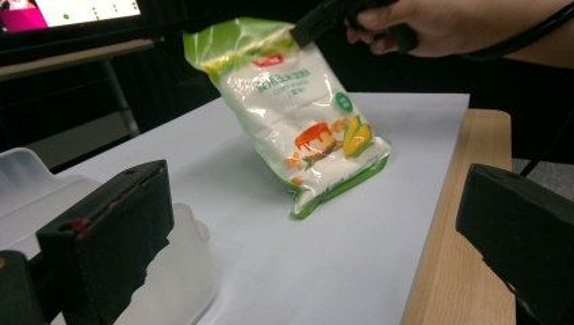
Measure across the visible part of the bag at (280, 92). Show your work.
Actual size ~ 21.7 cm
Edges: (231, 20), (347, 189)
Size in the image = sqrt((347 - 231)**2 + (189 - 20)**2) = 205 px
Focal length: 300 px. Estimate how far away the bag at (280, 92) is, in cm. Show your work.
Distance from the camera = focal length * actual size / size in the image = 300 * 21.7 / 205 = 31.8 cm
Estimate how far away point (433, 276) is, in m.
0.220
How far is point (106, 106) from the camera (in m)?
1.760
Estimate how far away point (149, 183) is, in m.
0.074
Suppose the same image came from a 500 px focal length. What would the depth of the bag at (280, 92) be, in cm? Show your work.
Distance from the camera = focal length * actual size / size in the image = 500 * 21.7 / 205 = 52.9 cm
